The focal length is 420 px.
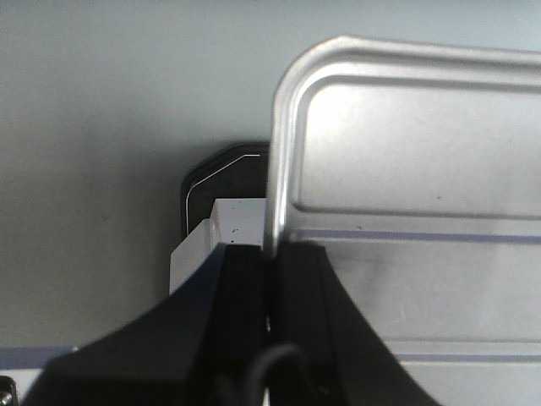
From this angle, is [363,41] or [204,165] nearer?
[363,41]

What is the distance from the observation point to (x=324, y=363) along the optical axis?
0.240 ft

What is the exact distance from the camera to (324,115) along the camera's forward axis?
13.1 cm

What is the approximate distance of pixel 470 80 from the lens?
131mm

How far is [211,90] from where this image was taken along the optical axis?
3.012ft

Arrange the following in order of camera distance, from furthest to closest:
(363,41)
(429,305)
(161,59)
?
(161,59)
(429,305)
(363,41)

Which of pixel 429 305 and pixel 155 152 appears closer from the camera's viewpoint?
pixel 429 305

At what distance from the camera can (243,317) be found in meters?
0.090

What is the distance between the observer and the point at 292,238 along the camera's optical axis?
0.137 m

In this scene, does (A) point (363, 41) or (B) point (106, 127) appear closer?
(A) point (363, 41)

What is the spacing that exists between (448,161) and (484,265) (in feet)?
0.129

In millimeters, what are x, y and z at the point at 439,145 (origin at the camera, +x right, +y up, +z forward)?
(58, 14, 137)

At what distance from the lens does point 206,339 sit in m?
0.076

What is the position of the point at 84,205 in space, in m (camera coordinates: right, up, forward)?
(-0.402, -0.042, 0.931)

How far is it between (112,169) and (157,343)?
0.904 m

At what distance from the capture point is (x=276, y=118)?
12.5 cm

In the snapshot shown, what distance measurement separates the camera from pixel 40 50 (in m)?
0.891

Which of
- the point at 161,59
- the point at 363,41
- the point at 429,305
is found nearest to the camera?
the point at 363,41

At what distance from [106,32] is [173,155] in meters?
0.301

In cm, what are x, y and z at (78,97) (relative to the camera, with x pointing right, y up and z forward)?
(-41.1, 19.9, 91.8)

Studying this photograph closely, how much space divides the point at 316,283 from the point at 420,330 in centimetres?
8.5

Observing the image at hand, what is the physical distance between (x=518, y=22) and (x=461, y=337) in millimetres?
1164

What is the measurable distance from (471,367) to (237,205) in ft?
2.347
